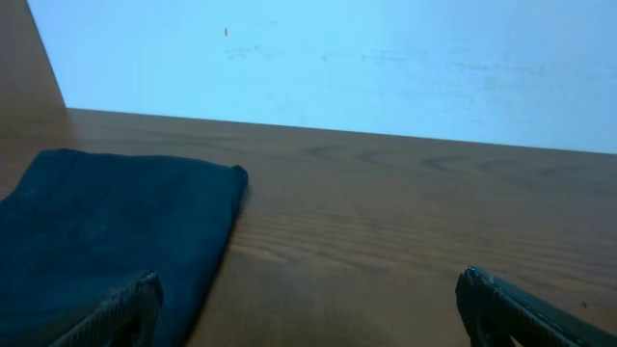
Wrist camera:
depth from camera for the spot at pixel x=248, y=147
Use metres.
0.534m
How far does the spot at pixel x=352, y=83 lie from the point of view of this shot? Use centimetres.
56.7cm
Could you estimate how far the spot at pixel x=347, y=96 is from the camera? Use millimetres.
580mm
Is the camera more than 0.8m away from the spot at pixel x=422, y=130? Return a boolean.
False
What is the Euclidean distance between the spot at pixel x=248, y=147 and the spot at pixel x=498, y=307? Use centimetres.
49.0cm
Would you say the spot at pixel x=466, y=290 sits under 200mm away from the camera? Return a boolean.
True
